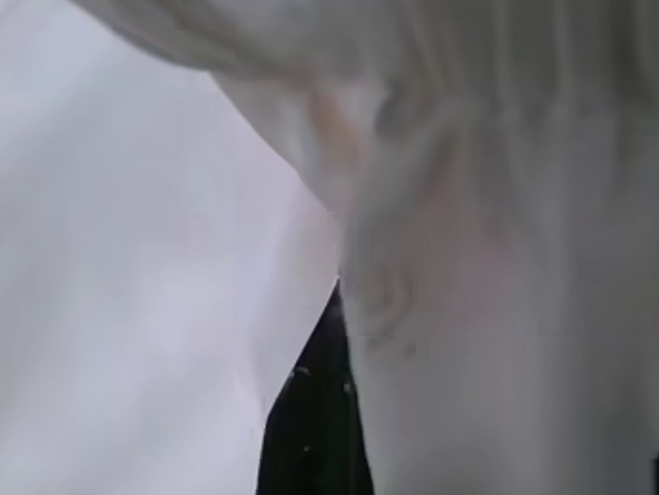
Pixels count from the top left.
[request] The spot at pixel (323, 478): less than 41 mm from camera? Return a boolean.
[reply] False
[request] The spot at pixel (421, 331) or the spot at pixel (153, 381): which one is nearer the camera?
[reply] The spot at pixel (421, 331)
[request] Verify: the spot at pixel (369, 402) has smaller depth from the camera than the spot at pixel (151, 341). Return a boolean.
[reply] True
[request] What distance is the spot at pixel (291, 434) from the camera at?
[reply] ~63 mm
